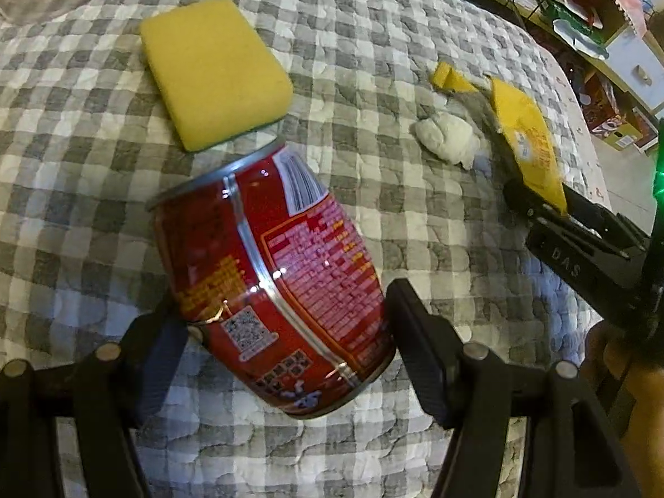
(1) How broad is the red printed metal can?
[A] 5cm
[B] 3cm
Solution: A
